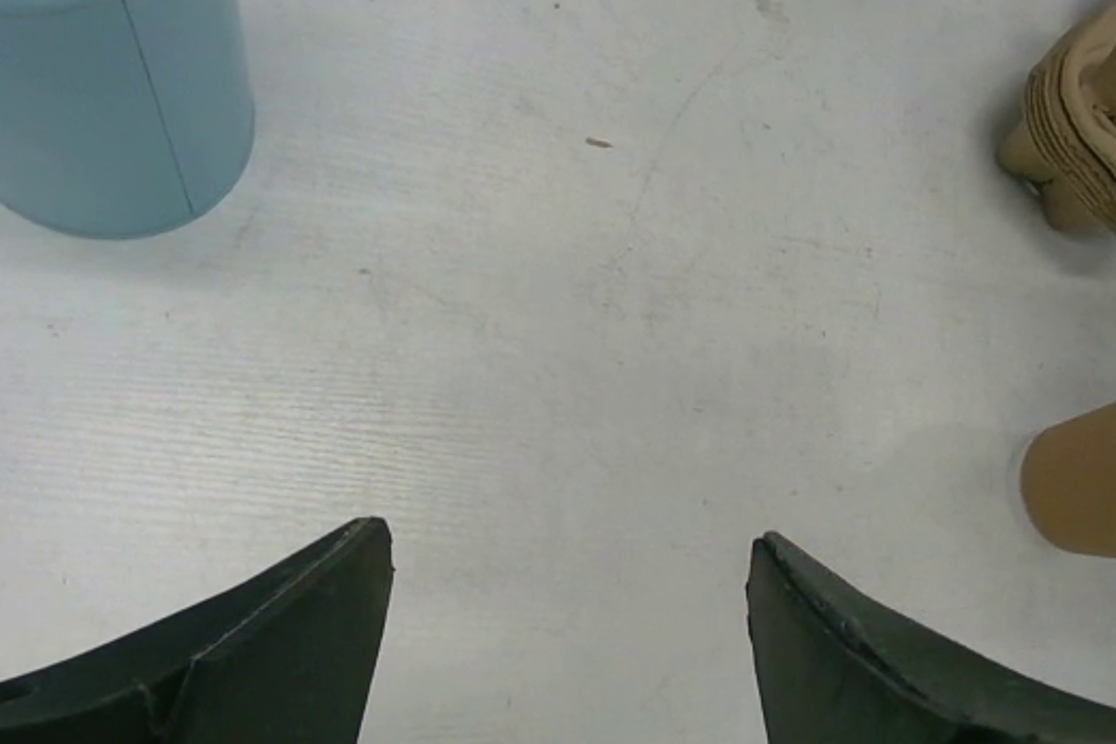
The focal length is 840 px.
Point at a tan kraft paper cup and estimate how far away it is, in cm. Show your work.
Pixel: (1076, 475)
Opposite edges: (1077, 417), (1100, 555)
Size in pixels = √((1100 - 1077)² + (555 - 417)²) = 140 px
Actual size ≈ 6.4 cm
Distance from the camera = focal length · actual size / size in pixels = 840 · 6.4 / 140 = 38.4 cm
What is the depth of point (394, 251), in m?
0.347
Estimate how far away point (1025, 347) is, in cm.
44.3
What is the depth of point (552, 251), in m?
0.369
